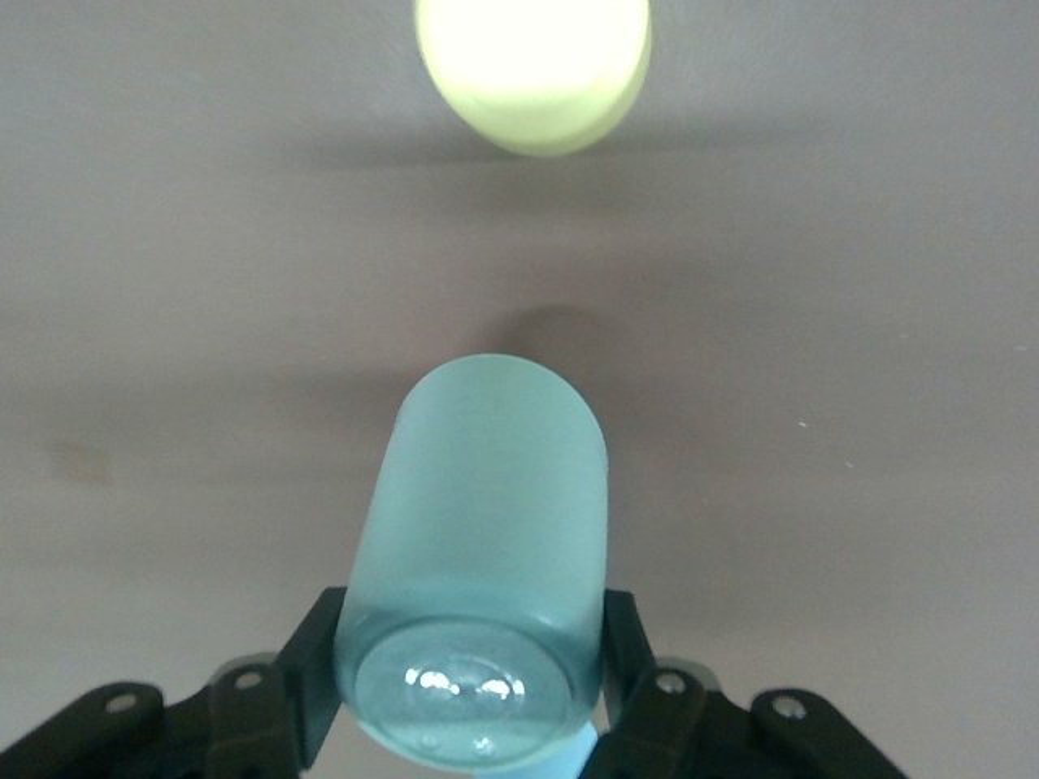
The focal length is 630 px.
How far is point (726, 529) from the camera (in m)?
0.306
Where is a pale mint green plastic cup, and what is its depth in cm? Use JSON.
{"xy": [466, 636], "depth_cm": 12.2}
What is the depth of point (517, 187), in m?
0.244
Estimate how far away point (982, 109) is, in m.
0.222
